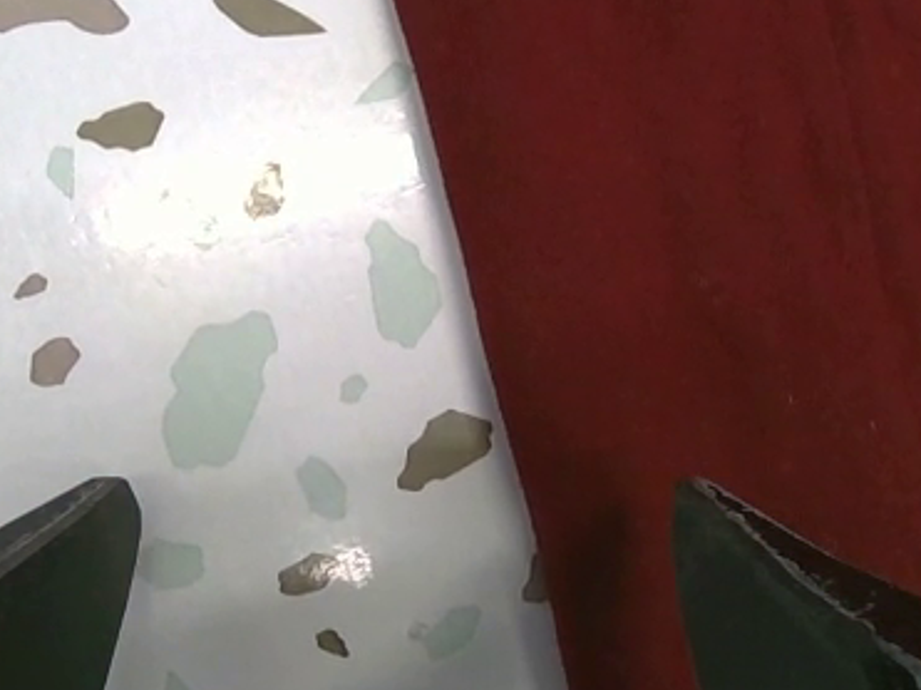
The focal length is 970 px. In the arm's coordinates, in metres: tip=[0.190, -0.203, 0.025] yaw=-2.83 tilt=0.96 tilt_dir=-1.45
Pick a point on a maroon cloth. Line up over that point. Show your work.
Maroon cloth: at (820, 48)
Where the gripper would land: (376, 492)
Gap right in the picture ≈ 0.088 m
Gap up in the picture ≈ 0.087 m
Picture right, in the arm's axes = (cos(yaw), sin(yaw)) = (cos(-2.83), sin(-2.83)) = (-0.952, -0.307)
Picture up, in the arm's axes = (-sin(yaw), cos(yaw)) = (0.307, -0.952)
Move = gap right × picture right + gap up × picture up = 0.088 × (-0.952, -0.307) + 0.087 × (0.307, -0.952) = (-0.057, -0.110) m
New position = tip + move = (0.190, -0.203) + (-0.057, -0.110) = (0.133, -0.313) m
Length of the move = √((-0.057)² + (-0.110)²) = 0.124 m
Lined up already (within 0.02 m)? 0.124 ≥ 0.02, so no
